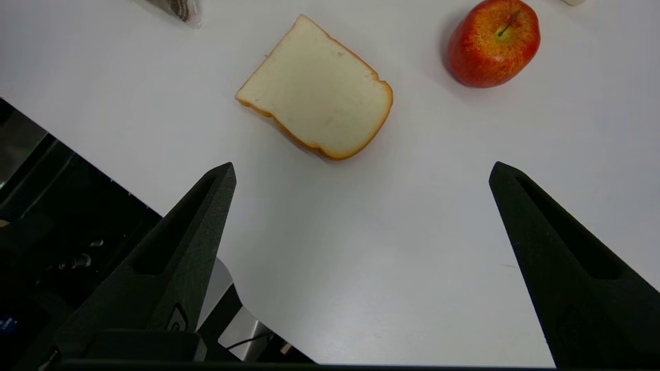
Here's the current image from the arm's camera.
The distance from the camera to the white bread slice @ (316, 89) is 0.331 m.
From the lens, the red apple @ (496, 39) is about 0.298 m away.
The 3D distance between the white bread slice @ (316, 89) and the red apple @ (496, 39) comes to 0.170 m.
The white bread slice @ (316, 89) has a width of 0.132 m.
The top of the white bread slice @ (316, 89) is 0.022 m above the table.
